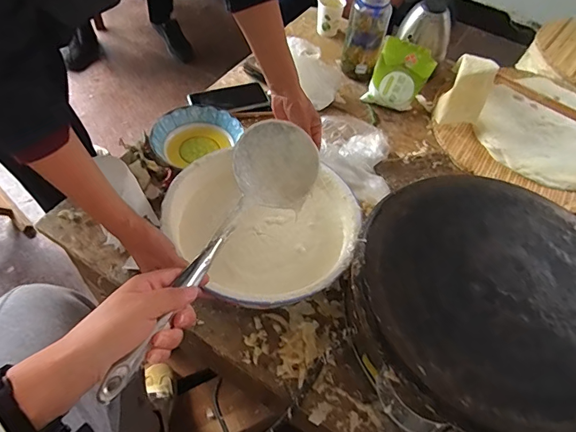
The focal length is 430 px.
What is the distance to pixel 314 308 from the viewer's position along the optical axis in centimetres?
65.9

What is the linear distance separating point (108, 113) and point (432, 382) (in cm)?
142.1

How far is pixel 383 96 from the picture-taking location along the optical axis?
36.93 inches

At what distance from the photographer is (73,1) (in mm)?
491

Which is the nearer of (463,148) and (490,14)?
(463,148)

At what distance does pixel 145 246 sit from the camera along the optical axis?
1.633 feet

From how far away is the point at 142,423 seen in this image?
730mm

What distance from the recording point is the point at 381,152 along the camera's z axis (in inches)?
32.11

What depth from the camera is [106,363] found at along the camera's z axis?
34.4 cm

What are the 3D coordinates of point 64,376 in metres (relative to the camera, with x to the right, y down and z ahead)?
(-0.171, 0.123, 0.327)

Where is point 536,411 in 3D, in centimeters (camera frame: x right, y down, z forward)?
(25.8, 20.3, 44.4)

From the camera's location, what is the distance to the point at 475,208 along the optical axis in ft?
1.95

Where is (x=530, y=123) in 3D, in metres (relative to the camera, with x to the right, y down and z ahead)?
(0.531, -0.203, 0.936)

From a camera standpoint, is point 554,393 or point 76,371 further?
point 554,393

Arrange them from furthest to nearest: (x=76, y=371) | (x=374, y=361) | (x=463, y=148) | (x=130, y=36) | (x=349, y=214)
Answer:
(x=130, y=36) > (x=463, y=148) > (x=349, y=214) > (x=374, y=361) > (x=76, y=371)

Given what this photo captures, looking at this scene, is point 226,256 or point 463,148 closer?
point 226,256

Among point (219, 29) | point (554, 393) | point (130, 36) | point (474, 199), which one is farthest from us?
point (219, 29)

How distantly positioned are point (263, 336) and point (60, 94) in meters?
0.79

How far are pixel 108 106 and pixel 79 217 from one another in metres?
0.96

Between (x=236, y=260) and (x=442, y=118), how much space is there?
1.835 ft

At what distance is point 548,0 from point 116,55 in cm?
192.0

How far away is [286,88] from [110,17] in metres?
1.55

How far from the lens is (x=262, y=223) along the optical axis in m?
0.66
